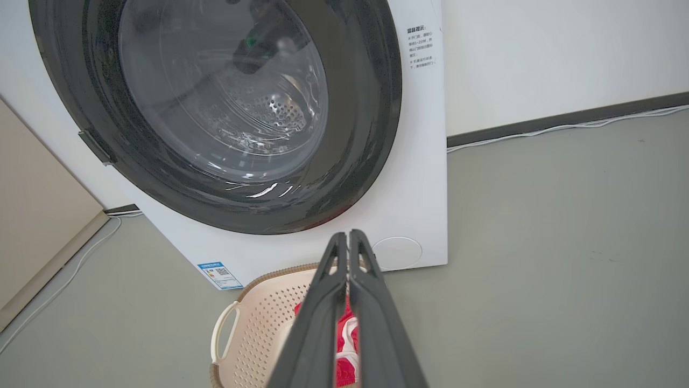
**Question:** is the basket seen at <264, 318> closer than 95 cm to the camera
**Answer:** Yes

